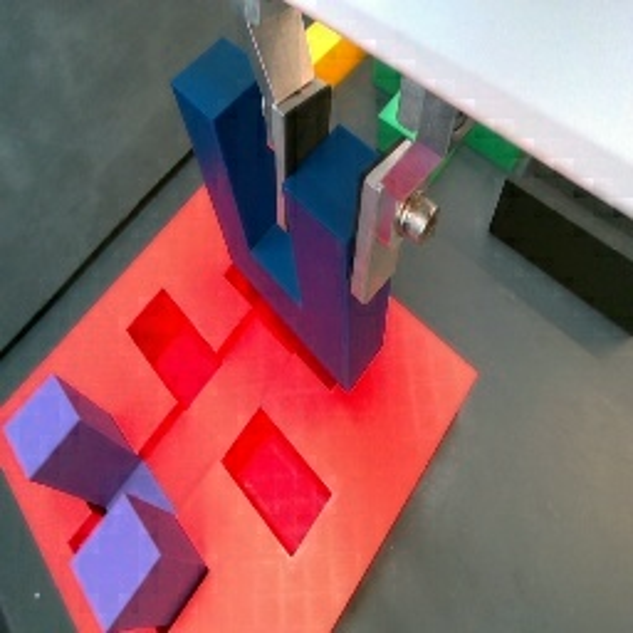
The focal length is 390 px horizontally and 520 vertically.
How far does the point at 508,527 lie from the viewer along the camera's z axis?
0.25 meters

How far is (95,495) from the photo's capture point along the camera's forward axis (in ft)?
0.74

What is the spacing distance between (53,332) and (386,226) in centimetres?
34.3

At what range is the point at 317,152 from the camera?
0.482 ft

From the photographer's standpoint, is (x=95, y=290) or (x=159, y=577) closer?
(x=159, y=577)

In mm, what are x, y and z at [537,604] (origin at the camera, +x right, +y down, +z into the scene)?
(138, 130, 232)

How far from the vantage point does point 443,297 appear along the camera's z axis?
31.3 cm

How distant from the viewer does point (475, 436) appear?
0.27 m

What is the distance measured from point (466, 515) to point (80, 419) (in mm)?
235

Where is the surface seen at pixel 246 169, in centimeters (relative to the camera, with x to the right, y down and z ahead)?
(-3.1, -5.5, 18.8)

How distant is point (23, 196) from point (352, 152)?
33.2cm

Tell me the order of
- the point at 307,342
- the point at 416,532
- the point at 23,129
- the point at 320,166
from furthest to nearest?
the point at 23,129
the point at 416,532
the point at 307,342
the point at 320,166

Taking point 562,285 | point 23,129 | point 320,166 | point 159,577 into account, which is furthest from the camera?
point 23,129

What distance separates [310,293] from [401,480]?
0.326 feet

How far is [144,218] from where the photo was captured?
0.38 m

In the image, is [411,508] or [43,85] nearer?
[411,508]

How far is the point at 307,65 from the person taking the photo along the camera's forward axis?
0.452ft

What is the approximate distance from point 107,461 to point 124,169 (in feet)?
0.78

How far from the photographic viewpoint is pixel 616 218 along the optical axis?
0.31 metres

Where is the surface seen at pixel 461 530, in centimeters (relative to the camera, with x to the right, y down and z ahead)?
(9.9, 10.4, 25.1)

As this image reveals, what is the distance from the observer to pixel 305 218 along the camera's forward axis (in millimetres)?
143

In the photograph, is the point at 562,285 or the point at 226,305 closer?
the point at 226,305
